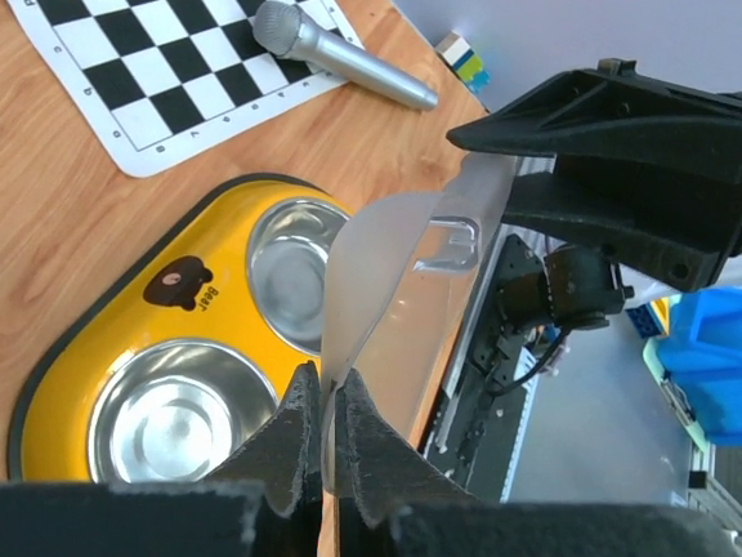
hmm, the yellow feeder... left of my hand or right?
left

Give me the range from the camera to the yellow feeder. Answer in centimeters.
39.7

